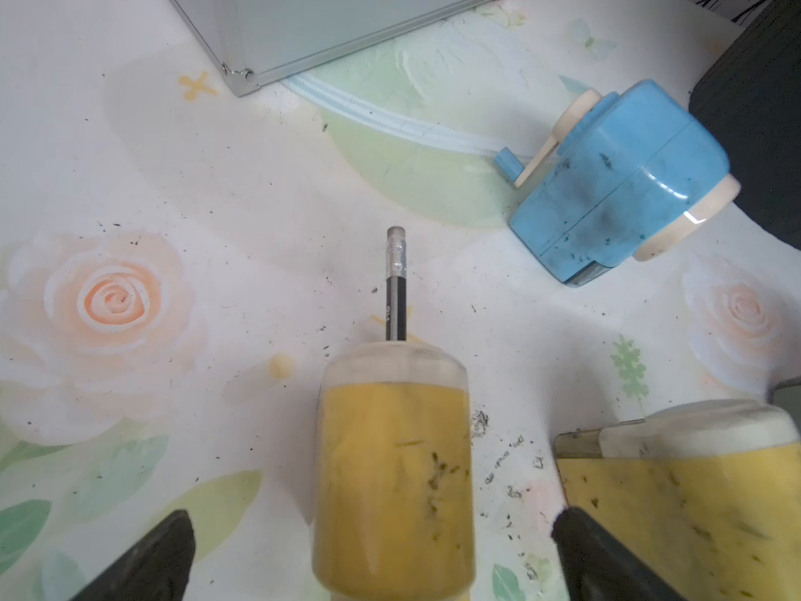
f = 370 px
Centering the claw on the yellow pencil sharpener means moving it 0 centimeters right and 1 centimeter up.
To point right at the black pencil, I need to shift 1 centimeter right and 4 centimeters up.
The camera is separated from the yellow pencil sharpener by 9 centimeters.
